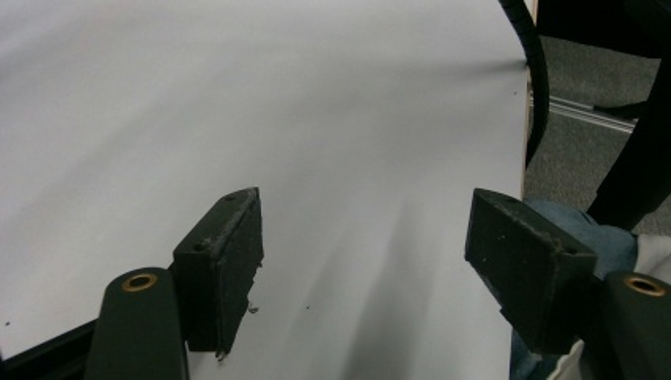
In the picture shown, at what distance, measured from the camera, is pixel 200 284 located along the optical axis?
2.68 inches

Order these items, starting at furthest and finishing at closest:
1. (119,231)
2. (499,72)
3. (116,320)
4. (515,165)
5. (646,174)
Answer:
(646,174) > (499,72) > (515,165) > (119,231) > (116,320)

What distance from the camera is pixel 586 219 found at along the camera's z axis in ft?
0.958

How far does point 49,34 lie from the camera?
23.4 centimetres

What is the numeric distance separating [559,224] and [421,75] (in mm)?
173

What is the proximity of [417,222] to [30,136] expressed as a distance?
20.4cm

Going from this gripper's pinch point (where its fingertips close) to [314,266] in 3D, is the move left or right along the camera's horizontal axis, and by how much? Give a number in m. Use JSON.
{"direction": "left", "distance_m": 0.019}

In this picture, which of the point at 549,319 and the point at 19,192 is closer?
the point at 549,319

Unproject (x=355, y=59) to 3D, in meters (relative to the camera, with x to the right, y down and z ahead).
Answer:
(0.013, -0.088, 0.231)

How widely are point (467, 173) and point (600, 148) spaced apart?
121.4 centimetres

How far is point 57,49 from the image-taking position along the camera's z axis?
22.4 centimetres

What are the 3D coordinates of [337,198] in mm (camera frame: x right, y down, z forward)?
(1, 4, 166)

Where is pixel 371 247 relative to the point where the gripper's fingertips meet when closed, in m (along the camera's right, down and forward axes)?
(0.006, 0.018, 0.038)

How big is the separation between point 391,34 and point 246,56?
107 millimetres

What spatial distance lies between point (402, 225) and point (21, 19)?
30.0cm

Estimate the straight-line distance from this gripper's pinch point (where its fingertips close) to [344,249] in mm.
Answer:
42

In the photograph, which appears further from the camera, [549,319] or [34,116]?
[34,116]

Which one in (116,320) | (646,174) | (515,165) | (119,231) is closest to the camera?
(116,320)

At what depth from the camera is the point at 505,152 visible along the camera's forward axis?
18.7 centimetres

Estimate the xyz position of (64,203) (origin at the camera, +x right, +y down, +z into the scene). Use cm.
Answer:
(-12.5, 0.6, 15.7)

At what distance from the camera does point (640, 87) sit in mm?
1286

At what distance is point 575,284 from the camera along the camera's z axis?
6.8 cm

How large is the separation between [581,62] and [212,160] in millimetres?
1668

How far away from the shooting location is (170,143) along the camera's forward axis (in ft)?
0.596

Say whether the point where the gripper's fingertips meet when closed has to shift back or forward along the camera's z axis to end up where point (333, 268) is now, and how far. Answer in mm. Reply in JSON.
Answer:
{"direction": "forward", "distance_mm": 32}

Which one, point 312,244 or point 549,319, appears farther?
point 312,244

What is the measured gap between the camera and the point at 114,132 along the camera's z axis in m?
0.184
